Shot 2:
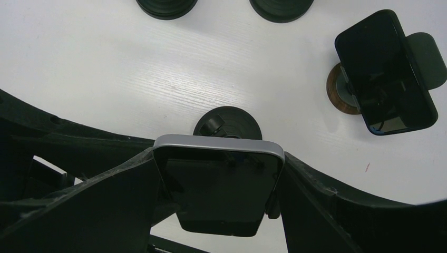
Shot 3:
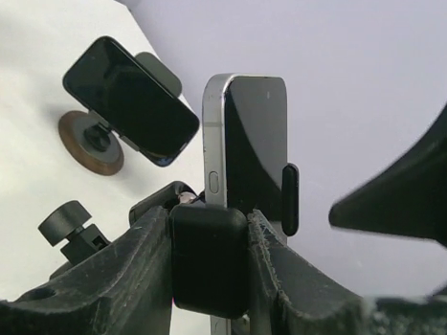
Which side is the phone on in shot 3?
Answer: left
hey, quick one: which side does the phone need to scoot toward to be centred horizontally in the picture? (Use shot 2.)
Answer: left
